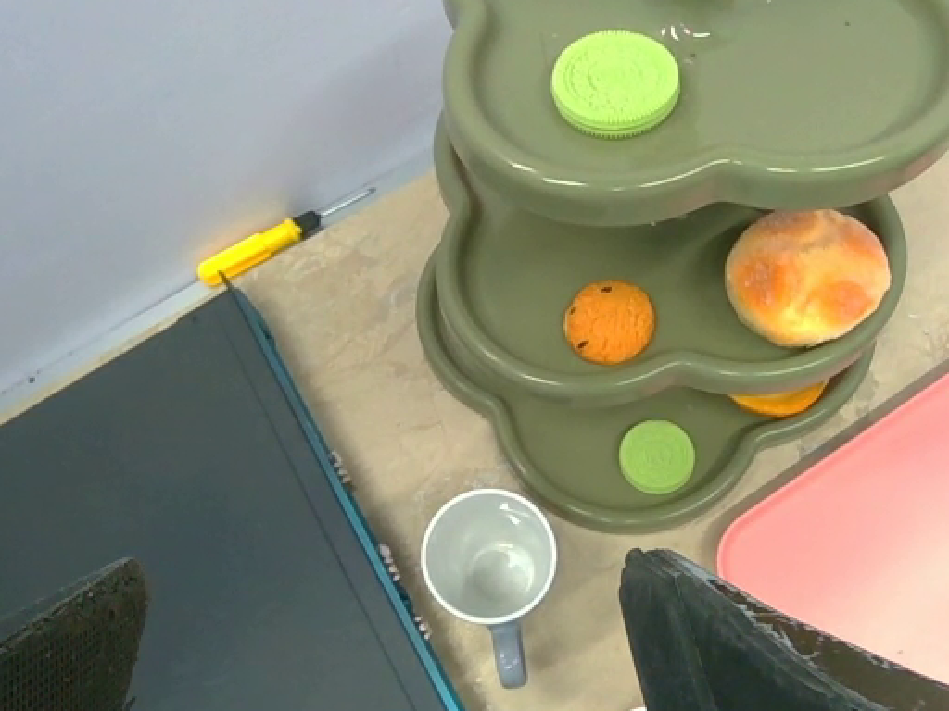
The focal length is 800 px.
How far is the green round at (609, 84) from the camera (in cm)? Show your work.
Actual size ≈ 4.4 cm
Endpoints: (551, 84), (679, 84)
Apparent size = 679 - 551 = 128 px
Distance = focal length * actual size / apparent size = 800 * 4.4 / 128 = 27.5 cm
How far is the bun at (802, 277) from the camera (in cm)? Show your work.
Actual size ≈ 6.7 cm
Endpoints: (726, 287), (888, 267)
Apparent size = sqrt((888 - 726)^2 + (287 - 267)^2) = 163 px
Distance = focal length * actual size / apparent size = 800 * 6.7 / 163 = 32.9 cm
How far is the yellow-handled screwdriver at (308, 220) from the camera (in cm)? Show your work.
Actual size ≈ 14.6 cm
Endpoints: (200, 279), (371, 187)
Apparent size = sqrt((371 - 200)^2 + (279 - 187)^2) = 194 px
Distance = focal length * actual size / apparent size = 800 * 14.6 / 194 = 60.2 cm
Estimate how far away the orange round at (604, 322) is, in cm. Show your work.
Actual size ≈ 4.2 cm
Endpoints: (564, 322), (655, 322)
Apparent size = 655 - 564 = 91 px
Distance = focal length * actual size / apparent size = 800 * 4.2 / 91 = 36.9 cm
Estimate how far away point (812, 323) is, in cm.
33.4
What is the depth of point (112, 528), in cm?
49.1
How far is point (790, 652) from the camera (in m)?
0.093
